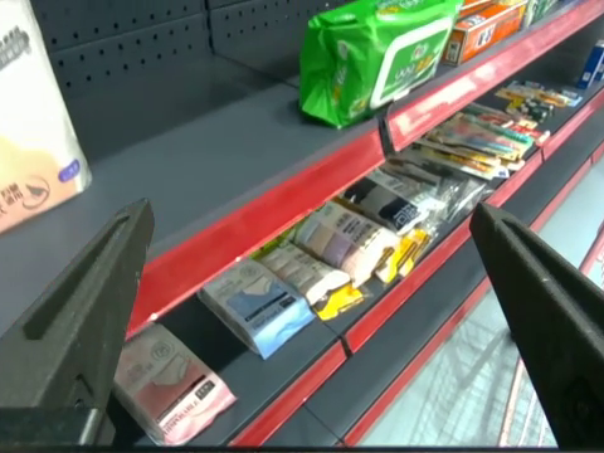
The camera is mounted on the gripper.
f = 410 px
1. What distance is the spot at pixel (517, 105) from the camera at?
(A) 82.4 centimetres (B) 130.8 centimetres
(B) 130.8 centimetres
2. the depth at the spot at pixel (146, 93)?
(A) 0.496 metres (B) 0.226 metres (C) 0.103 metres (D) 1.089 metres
(A) 0.496 metres
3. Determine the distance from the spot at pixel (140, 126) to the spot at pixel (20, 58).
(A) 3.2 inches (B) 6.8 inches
(B) 6.8 inches
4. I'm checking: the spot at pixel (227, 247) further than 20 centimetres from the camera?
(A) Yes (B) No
(A) Yes
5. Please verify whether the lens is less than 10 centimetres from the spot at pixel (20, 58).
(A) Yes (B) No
(B) No
